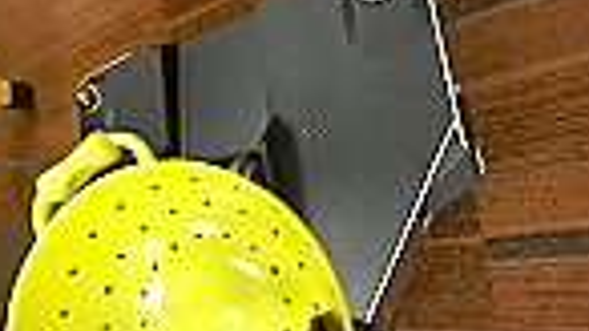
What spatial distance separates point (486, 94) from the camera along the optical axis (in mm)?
645

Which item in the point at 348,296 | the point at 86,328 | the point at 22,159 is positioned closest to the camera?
the point at 86,328

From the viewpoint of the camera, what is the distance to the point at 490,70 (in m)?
0.643

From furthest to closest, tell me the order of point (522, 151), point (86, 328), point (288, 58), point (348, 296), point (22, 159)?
point (22, 159) > point (522, 151) > point (288, 58) > point (348, 296) > point (86, 328)

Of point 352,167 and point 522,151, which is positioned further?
point 522,151

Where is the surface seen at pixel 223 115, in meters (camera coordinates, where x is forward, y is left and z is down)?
(0.567, 0.111, -0.079)

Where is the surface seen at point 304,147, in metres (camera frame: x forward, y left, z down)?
(0.461, -0.012, -0.023)

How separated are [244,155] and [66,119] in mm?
933

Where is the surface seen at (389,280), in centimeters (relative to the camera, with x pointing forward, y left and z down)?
(39.4, -10.2, 12.4)

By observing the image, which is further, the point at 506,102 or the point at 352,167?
the point at 506,102

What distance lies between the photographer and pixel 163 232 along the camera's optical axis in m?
0.140

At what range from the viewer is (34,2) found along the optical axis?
4.006 ft

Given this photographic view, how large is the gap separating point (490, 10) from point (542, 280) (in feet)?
1.525

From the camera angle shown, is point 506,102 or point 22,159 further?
point 22,159

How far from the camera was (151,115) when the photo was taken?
0.604m

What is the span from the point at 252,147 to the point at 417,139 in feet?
0.760

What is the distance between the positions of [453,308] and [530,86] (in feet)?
1.333

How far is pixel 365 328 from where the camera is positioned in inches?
4.41

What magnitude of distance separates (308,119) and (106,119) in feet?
1.305

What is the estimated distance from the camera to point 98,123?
2.135 feet

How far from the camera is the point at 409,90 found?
16.52 inches

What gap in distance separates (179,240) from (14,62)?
1.528 m

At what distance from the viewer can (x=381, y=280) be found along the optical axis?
39.1 centimetres
